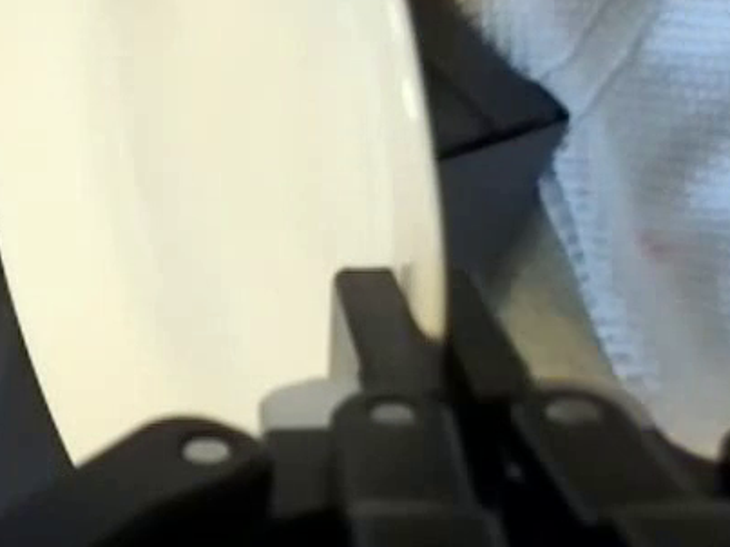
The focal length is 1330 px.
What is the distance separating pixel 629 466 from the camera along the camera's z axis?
12.4 centimetres

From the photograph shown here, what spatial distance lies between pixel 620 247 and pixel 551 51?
6.5 centimetres

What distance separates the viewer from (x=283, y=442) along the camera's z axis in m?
0.13

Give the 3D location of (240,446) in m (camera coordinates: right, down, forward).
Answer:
(-0.012, 0.016, 0.122)

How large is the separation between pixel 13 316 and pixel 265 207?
112 millimetres

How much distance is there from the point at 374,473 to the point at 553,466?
0.02 meters

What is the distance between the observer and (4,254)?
285 millimetres

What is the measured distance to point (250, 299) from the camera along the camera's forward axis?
0.23 meters

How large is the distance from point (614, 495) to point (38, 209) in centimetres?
18.9

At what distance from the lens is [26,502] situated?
0.11 metres

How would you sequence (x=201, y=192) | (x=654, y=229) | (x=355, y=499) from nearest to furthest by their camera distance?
1. (x=355, y=499)
2. (x=201, y=192)
3. (x=654, y=229)

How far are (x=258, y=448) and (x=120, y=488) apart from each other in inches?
0.56

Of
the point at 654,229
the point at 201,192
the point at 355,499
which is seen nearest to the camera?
the point at 355,499

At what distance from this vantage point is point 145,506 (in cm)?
11.1

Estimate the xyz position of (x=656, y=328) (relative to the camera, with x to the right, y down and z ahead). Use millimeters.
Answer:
(88, 16, 427)

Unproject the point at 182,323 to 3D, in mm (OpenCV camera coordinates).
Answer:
(-36, 10, 256)

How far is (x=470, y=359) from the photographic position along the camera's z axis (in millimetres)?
145

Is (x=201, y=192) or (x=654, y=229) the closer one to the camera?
(x=201, y=192)

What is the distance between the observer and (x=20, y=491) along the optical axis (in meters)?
0.35

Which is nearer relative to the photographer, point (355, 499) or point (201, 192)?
point (355, 499)

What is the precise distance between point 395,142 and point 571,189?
0.28 m

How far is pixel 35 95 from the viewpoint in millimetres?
276
